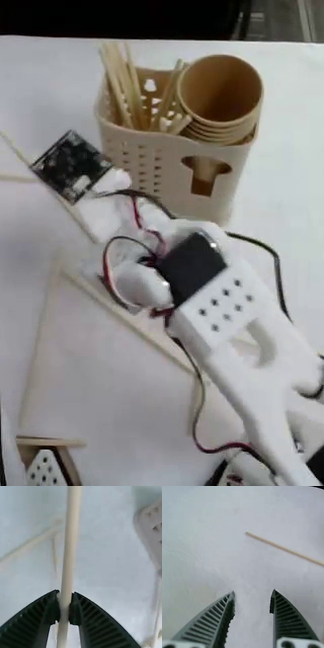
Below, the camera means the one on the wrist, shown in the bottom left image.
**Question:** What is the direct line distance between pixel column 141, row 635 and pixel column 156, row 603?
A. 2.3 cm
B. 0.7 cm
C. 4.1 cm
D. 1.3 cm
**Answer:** C

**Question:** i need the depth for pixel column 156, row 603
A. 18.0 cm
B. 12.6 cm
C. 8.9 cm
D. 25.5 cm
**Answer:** D

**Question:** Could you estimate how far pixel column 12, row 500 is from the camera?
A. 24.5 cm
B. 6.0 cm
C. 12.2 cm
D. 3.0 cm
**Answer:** A

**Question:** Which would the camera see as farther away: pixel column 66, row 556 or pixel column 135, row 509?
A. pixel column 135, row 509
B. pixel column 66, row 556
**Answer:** A

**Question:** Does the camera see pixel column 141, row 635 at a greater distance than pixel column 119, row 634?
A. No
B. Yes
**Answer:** B

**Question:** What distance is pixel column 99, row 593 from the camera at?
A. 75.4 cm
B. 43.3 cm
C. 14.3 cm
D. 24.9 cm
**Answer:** D

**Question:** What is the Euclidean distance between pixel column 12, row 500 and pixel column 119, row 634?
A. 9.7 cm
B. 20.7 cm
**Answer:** B

